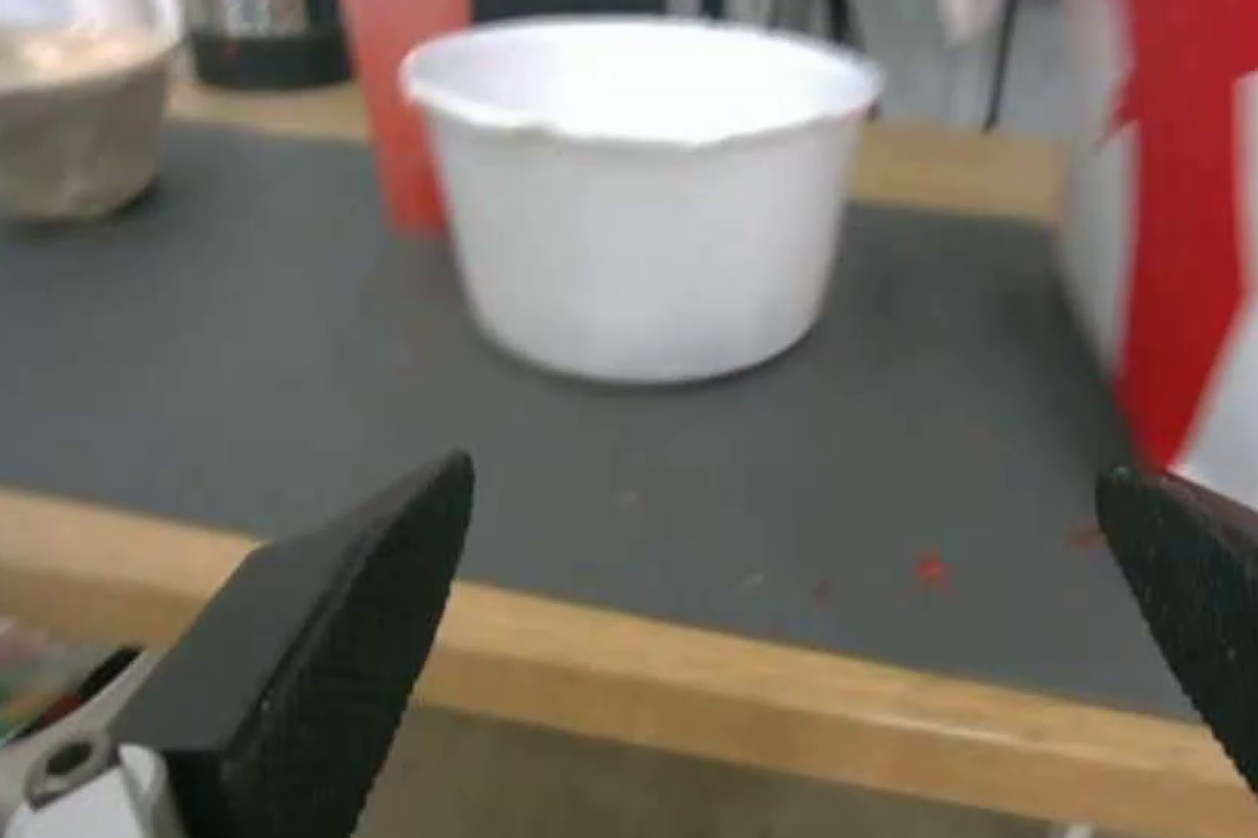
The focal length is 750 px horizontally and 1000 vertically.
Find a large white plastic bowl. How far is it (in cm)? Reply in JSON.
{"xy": [645, 171], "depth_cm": 29.0}
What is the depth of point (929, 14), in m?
2.726
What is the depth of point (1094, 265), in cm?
30.7
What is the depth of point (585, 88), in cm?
46.6
